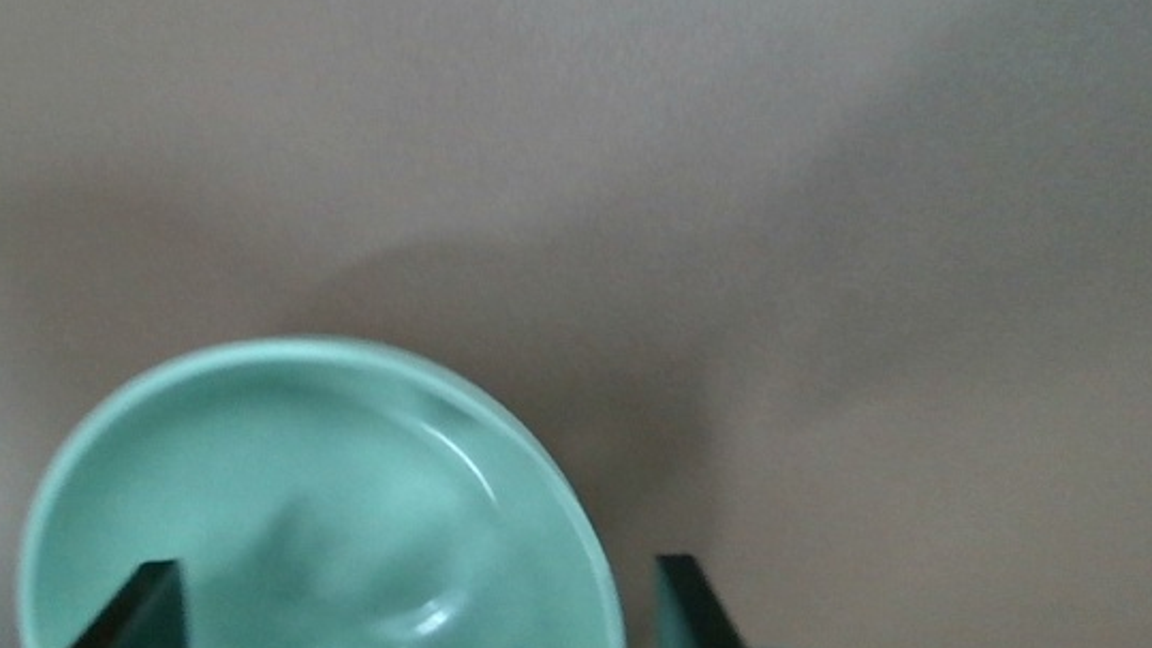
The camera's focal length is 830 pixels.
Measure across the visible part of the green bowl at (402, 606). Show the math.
Physical span ~ 12.5 cm
Edge pixels: (22, 558), (603, 558)
Span in the image = 603 - 22 = 581 px
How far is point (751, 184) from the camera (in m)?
0.199
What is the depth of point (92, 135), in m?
0.217
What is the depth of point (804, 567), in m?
0.212
